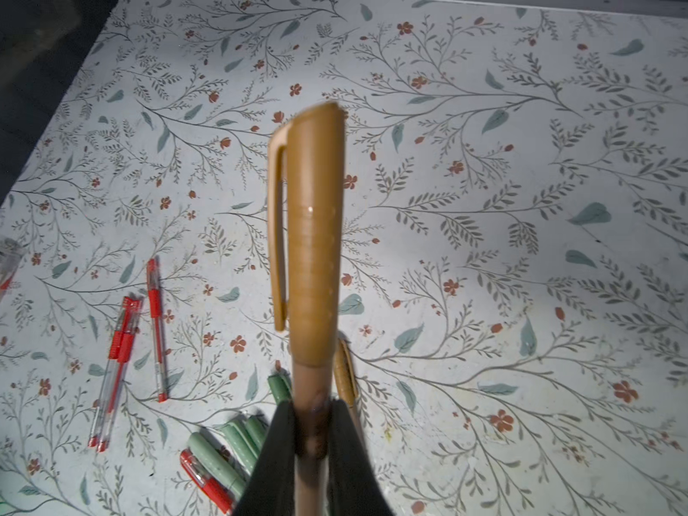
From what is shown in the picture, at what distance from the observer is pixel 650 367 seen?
246 mm

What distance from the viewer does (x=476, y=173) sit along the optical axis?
0.301 m

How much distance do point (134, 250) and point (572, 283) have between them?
0.462 metres

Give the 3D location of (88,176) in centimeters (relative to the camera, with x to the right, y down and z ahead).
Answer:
(-36.7, -10.9, 37.8)

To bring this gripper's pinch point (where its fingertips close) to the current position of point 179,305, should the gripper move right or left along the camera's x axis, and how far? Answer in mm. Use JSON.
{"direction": "left", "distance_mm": 180}

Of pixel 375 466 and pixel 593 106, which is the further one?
pixel 593 106

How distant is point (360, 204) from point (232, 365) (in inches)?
8.11

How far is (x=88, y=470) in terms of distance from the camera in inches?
11.20

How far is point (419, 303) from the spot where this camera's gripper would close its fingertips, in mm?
200

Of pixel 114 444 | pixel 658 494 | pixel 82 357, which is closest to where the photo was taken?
pixel 658 494

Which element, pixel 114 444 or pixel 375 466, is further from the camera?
pixel 114 444

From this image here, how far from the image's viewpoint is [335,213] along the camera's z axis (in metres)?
0.059

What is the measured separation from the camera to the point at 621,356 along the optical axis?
250 mm

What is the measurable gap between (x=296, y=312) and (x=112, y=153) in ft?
1.556

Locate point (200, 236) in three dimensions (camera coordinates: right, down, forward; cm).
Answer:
(-17.3, -2.4, 32.9)

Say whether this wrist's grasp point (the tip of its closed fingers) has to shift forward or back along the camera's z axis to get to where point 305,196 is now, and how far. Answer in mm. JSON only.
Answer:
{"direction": "back", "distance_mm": 39}

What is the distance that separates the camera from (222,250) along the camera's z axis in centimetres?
32.1

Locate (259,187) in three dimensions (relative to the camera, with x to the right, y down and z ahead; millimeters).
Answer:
(-102, -78, 333)

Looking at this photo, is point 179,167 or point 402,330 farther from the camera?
point 179,167

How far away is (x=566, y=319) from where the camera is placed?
0.856 ft

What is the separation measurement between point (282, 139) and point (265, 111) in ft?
1.096

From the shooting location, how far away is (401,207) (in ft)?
0.994

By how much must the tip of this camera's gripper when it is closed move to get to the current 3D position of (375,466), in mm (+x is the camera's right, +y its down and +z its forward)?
(34, 117, 158)

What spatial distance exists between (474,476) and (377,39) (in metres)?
0.432

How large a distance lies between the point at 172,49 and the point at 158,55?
1.00 inches

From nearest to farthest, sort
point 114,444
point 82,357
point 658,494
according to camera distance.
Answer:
point 658,494
point 114,444
point 82,357

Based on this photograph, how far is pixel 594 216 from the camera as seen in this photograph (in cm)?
27.7
